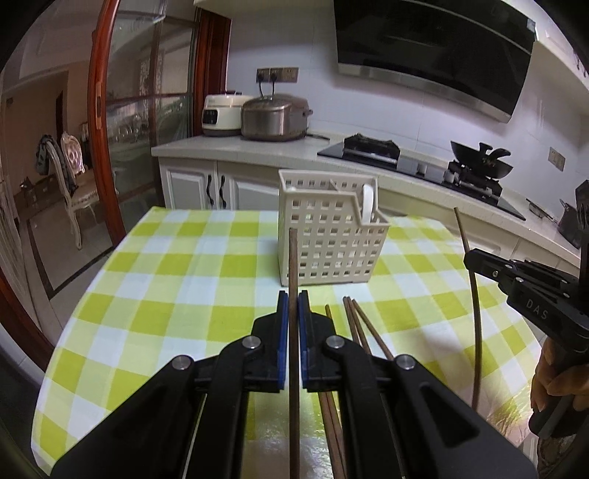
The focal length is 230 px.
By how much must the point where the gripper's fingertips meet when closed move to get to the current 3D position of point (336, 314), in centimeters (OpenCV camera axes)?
(5.7, 6.0, 15.8)

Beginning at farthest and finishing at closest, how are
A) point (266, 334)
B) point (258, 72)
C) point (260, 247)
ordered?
point (258, 72) → point (260, 247) → point (266, 334)

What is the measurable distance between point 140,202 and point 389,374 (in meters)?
1.343

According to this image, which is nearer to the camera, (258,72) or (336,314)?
(336,314)

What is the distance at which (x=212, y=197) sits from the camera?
2.860 ft

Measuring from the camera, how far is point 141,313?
250 mm

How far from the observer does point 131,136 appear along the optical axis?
834 mm

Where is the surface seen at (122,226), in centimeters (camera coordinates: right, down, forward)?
(-86.9, -8.4, 90.8)

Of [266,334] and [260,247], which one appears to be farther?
[260,247]

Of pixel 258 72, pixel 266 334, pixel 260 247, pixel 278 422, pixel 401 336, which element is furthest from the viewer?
pixel 258 72

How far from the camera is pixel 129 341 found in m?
0.210

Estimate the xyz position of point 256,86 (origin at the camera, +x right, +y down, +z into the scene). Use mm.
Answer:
(-223, -920, 1103)

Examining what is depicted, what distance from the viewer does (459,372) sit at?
19.9 centimetres

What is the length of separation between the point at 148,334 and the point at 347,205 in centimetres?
29.4

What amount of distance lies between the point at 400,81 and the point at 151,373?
1253 millimetres

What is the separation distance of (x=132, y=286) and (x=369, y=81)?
4.063ft

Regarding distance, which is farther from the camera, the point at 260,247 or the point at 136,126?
the point at 136,126

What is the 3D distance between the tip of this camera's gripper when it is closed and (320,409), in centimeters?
14.2

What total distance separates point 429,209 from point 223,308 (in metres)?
0.598

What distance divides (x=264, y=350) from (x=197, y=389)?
0.091 feet

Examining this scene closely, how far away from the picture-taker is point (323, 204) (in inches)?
10.22

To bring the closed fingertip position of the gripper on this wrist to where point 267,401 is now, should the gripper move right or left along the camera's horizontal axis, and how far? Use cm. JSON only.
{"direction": "left", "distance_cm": 2.5}

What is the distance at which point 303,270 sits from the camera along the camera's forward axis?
31.0 cm

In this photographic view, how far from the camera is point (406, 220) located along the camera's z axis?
0.560 m

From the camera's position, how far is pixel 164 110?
3.206 ft

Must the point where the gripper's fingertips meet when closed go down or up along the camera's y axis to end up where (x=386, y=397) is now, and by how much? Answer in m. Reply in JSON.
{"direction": "down", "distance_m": 0.017}

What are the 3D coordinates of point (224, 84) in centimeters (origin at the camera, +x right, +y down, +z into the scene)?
(-43.7, -100.1, 113.9)
